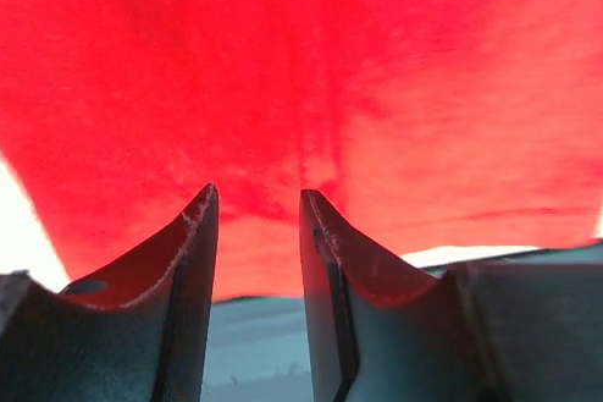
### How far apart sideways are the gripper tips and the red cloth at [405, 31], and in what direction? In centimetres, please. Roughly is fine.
right 5 cm

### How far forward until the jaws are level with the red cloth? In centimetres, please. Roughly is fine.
around 5 cm

